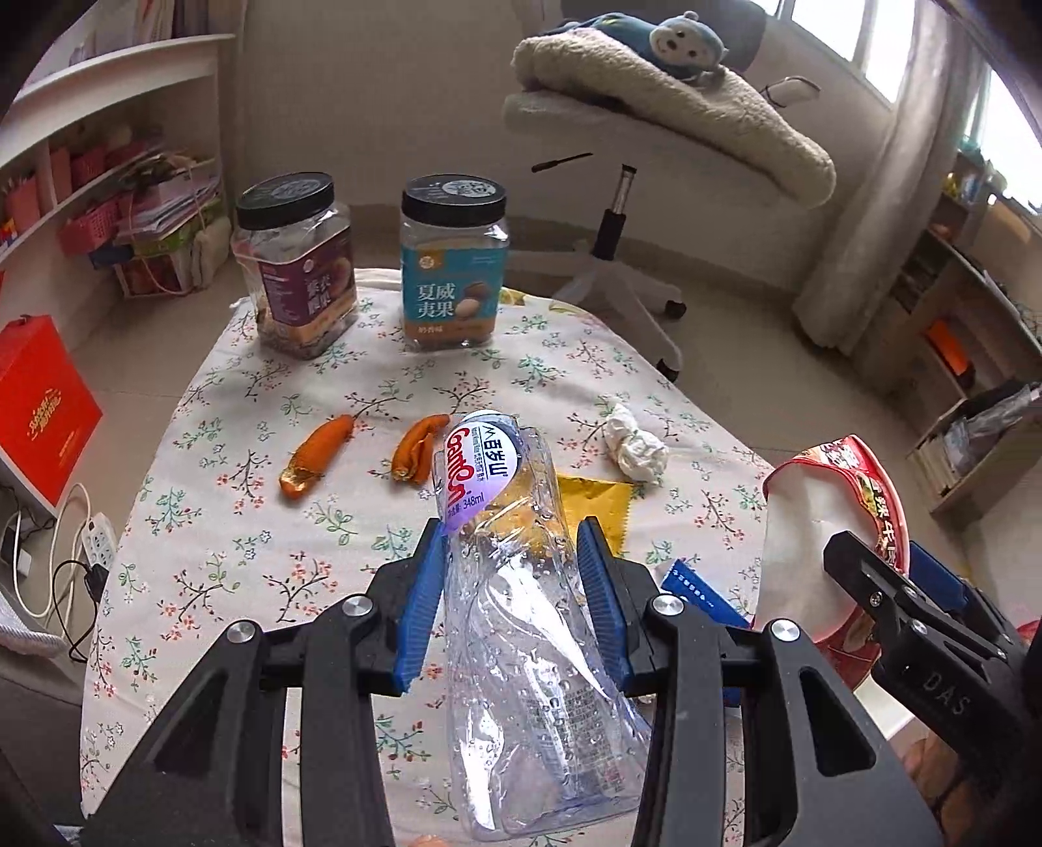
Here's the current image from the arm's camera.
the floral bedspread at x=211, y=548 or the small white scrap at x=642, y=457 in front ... The floral bedspread
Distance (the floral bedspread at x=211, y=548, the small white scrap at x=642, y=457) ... 14 in
